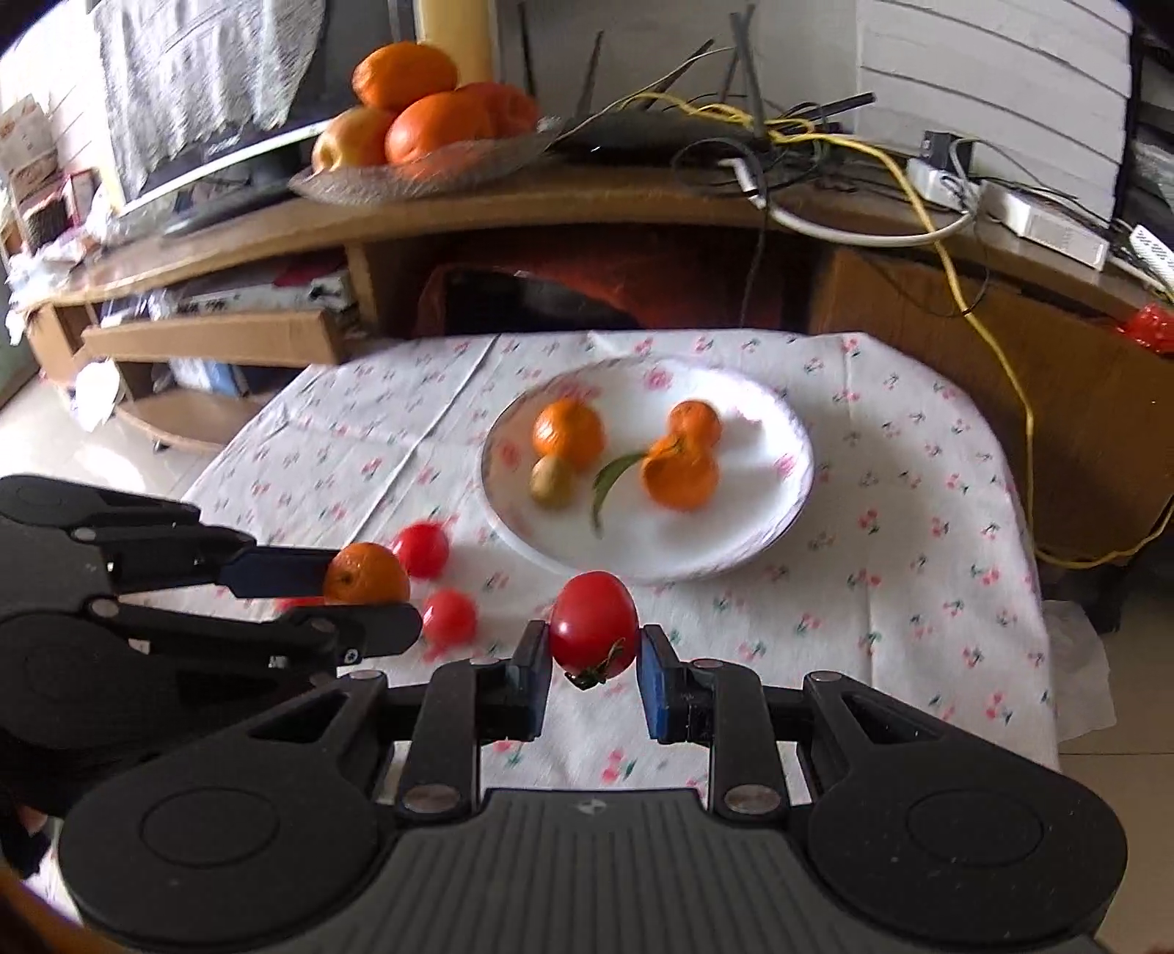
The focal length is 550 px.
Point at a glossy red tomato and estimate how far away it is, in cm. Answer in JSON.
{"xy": [593, 634], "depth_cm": 13.5}
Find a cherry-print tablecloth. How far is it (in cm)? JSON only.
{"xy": [904, 573], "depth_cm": 25.6}
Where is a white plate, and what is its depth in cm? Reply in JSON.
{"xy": [762, 528], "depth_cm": 26.1}
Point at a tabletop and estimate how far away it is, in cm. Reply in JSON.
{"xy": [909, 514], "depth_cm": 28.2}
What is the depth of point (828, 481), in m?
0.308
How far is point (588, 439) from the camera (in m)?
0.304
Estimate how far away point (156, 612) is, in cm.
9.7
